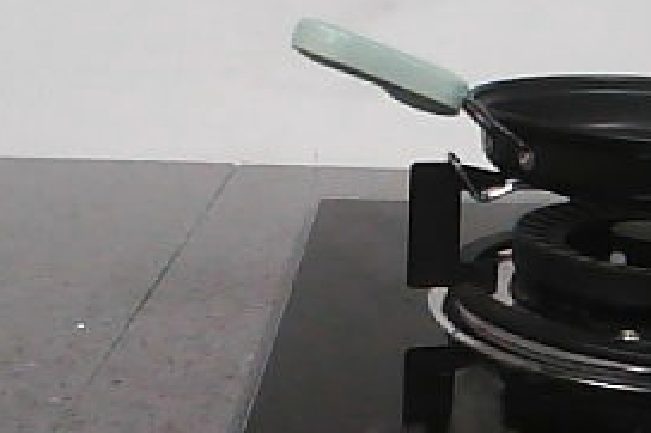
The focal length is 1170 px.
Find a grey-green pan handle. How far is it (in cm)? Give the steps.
Position in the image: (410, 77)
Edge pixels: (296, 26), (463, 104)
Apparent size = √((463 - 296)² + (104 - 26)²) = 184 px
Physical size ≈ 6.2 cm
Depth = focal length × physical size / apparent size = 1170 × 6.2 / 184 = 39.4 cm
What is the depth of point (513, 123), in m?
0.412
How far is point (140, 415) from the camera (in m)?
0.391
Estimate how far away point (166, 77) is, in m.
0.730
